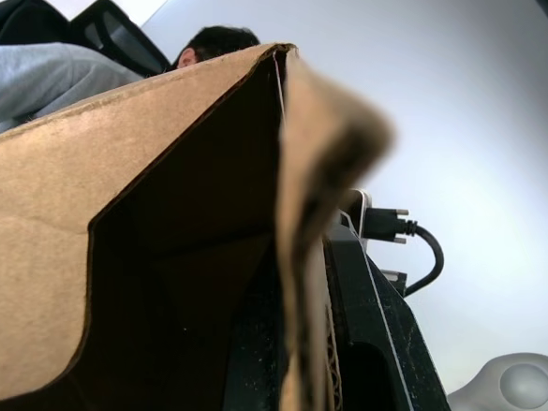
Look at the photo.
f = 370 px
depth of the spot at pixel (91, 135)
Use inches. About 2.4 in from the camera.
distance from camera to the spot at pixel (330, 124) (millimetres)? 82 mm, roughly.
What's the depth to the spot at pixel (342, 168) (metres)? Estimated at 0.078 m.
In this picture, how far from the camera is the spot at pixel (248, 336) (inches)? The depth is 2.5 in.
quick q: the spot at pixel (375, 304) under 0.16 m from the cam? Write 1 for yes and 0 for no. 1
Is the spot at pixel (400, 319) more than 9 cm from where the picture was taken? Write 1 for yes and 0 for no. 0
